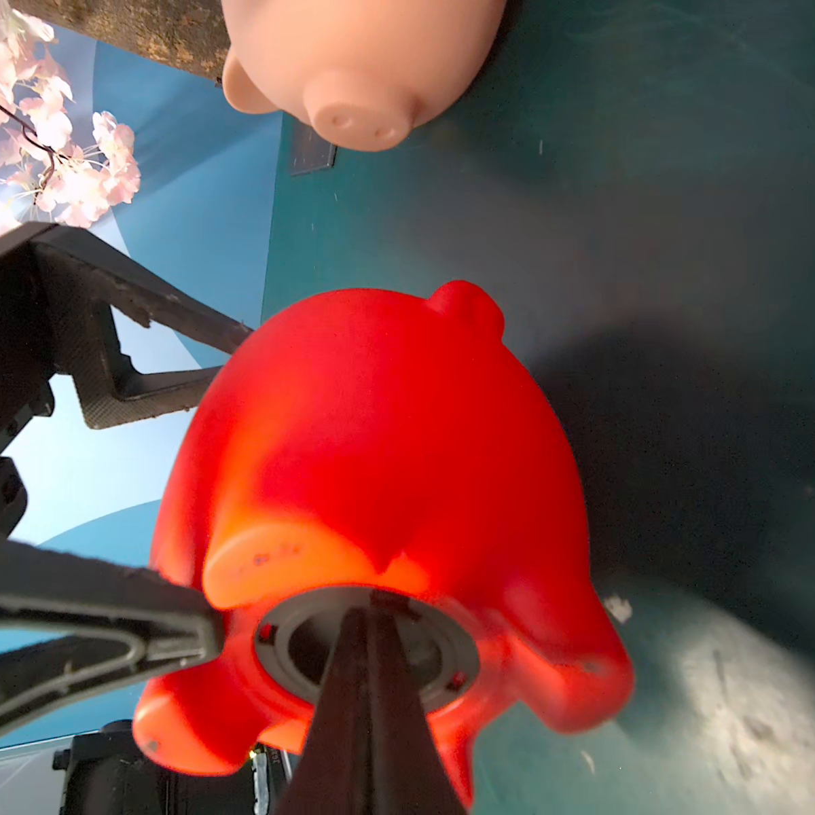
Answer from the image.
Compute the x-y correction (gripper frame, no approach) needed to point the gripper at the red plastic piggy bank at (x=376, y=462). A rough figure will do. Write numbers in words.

Right by zero centimetres; up by four centimetres

